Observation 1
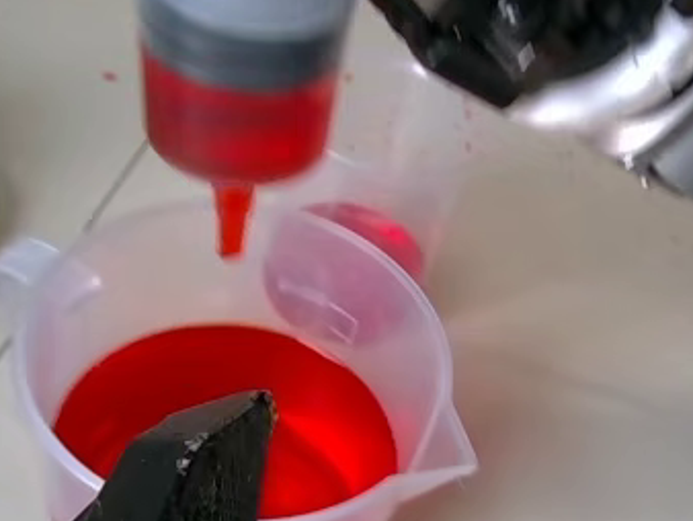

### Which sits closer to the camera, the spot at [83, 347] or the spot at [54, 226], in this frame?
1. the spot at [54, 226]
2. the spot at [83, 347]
2

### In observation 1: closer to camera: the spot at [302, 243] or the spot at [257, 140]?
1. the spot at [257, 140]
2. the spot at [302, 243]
1

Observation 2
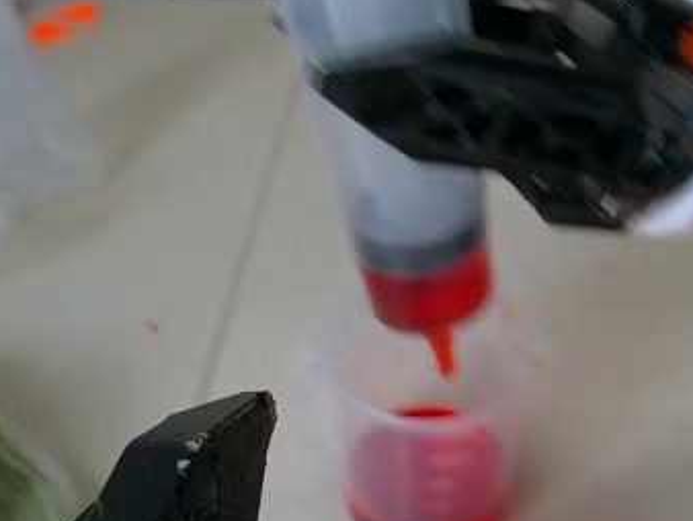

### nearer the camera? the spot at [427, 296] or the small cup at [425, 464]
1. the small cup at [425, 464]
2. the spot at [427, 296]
2

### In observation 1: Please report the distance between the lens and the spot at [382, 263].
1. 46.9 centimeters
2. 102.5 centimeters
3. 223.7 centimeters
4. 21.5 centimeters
4

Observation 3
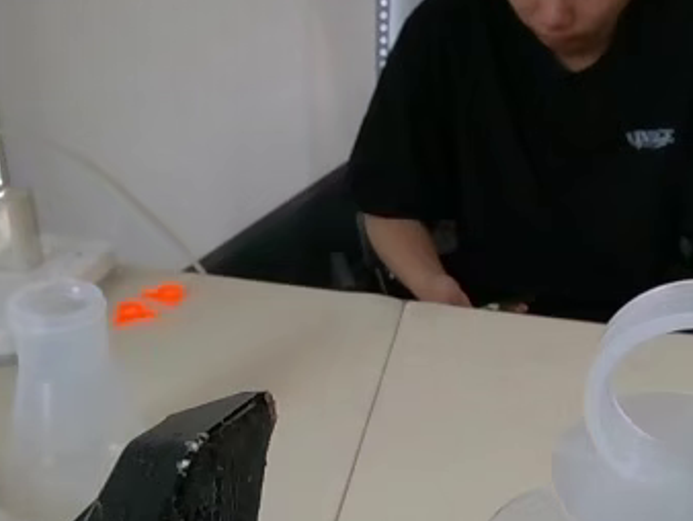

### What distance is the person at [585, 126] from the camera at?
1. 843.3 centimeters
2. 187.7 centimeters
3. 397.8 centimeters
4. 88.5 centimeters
4

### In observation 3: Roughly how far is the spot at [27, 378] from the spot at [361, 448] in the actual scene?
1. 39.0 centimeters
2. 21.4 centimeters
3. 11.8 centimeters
2

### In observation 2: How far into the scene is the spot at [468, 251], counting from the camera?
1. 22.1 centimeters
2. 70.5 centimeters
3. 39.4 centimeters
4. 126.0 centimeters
1

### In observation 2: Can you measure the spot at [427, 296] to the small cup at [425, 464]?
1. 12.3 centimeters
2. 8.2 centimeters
2

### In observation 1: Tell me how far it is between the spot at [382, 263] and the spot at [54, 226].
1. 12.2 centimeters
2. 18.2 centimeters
2

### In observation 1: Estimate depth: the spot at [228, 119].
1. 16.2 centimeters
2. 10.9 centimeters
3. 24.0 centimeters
1

